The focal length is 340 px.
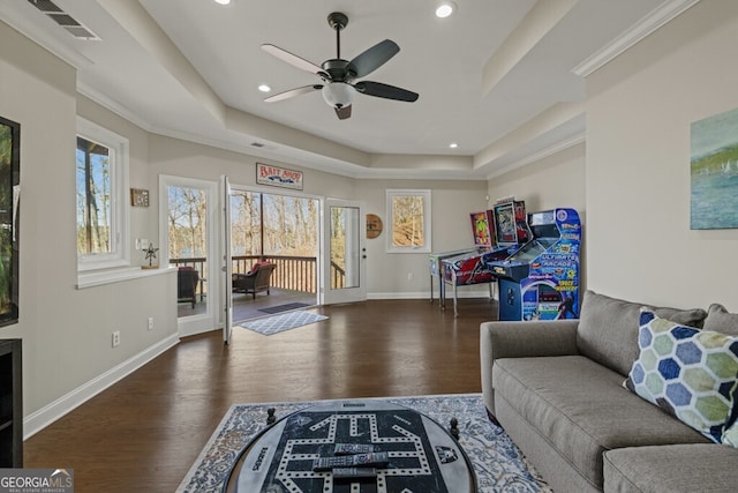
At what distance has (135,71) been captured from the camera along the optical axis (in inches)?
108

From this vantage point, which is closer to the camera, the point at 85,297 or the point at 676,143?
the point at 676,143

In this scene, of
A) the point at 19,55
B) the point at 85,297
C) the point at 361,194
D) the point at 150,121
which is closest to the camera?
the point at 19,55

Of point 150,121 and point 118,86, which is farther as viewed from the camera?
point 150,121

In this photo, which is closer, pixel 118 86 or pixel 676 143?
pixel 676 143

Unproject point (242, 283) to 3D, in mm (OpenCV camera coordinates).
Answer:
(-2688, 786, 7145)

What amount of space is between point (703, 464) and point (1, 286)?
11.3ft

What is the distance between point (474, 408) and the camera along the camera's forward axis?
8.10ft

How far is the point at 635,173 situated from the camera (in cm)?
234

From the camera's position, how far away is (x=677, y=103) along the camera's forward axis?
6.63ft

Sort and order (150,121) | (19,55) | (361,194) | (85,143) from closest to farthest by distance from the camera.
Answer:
(19,55) < (85,143) < (150,121) < (361,194)

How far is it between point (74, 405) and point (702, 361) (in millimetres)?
3866

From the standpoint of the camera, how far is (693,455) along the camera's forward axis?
3.76ft

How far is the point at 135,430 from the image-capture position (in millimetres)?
2240

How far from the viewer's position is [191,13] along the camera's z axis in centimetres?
245

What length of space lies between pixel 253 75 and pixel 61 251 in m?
2.27

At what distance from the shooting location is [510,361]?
2.09 metres

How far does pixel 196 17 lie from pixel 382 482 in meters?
3.15

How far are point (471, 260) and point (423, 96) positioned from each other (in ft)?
9.17

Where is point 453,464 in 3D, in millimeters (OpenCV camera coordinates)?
(319, 821, 1265)

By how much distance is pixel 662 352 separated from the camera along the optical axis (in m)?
1.51

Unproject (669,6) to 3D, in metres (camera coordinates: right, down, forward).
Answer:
(1.78, -1.42, 1.99)

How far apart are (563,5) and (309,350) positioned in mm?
3723
